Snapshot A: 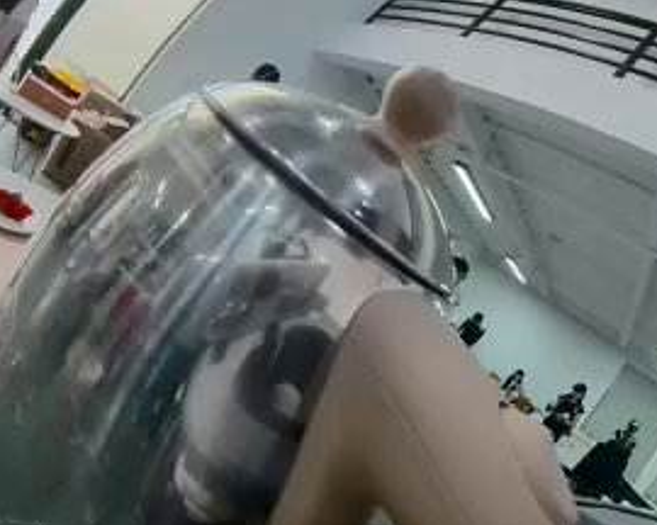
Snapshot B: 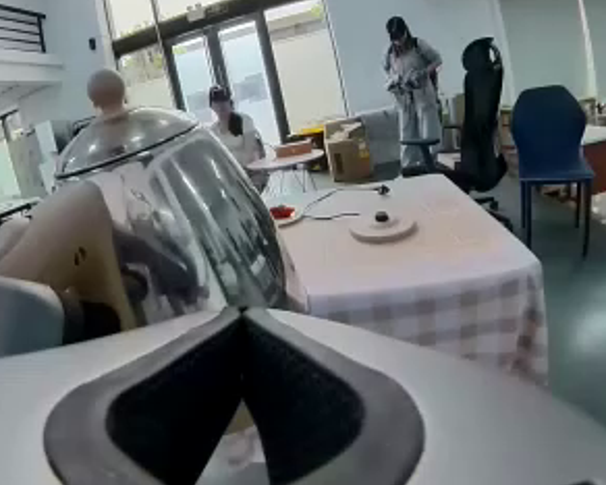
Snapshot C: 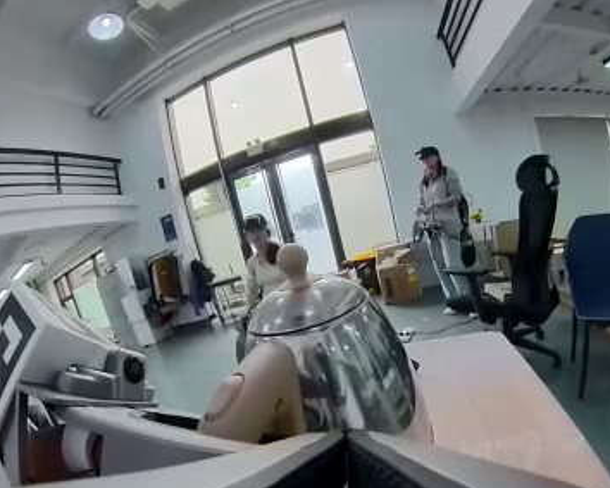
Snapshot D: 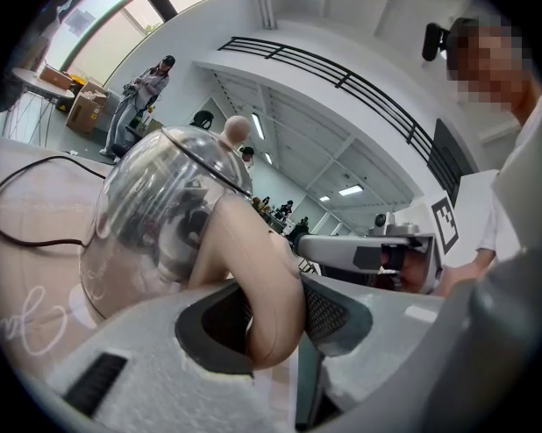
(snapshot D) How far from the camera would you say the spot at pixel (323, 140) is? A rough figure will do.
9ft.
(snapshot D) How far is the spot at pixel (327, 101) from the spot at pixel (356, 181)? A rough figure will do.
7ft.
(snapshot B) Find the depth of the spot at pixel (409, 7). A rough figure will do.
11ft.
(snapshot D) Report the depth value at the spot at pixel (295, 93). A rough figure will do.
5ft.
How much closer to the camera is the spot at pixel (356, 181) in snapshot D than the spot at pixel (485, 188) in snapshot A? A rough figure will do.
5ft.
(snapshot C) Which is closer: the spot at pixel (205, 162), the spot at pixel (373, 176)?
The spot at pixel (373, 176).
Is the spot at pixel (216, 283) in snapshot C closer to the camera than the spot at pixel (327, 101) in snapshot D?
No.
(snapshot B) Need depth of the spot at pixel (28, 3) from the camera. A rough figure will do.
10ft.
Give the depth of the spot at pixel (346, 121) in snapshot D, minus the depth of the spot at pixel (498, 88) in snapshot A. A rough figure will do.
-3ft.
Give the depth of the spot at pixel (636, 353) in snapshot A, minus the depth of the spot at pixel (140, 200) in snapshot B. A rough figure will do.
11ft.
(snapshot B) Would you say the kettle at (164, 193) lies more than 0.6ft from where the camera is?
No.
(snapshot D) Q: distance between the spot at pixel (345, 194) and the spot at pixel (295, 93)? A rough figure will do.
10ft.
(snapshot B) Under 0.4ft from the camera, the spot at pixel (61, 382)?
Yes.
